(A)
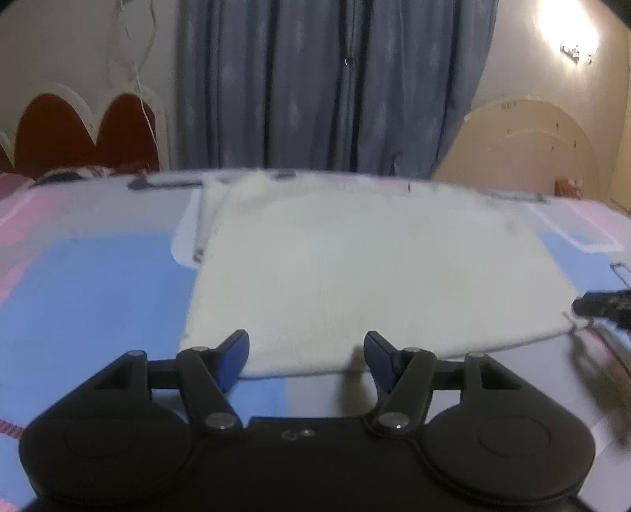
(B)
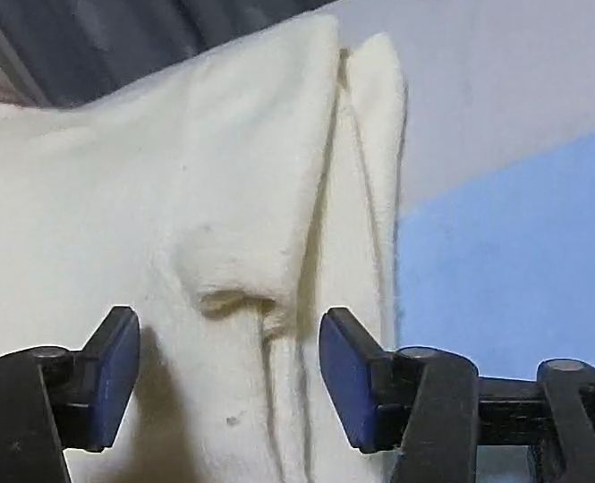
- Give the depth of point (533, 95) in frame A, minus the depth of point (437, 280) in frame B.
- 32.3 in.
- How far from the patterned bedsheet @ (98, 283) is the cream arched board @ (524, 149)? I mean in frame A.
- About 72.1 in.
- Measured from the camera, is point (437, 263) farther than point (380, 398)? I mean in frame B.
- Yes.
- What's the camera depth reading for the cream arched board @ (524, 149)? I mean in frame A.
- About 47.5 in.
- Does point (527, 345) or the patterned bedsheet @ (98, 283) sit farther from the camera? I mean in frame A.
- The patterned bedsheet @ (98, 283).
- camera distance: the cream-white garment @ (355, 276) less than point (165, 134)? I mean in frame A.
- Yes.
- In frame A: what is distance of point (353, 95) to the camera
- About 40.6 in.
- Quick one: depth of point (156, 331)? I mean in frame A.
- About 6.4 in.
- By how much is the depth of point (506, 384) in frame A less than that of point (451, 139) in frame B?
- 6.9 in.
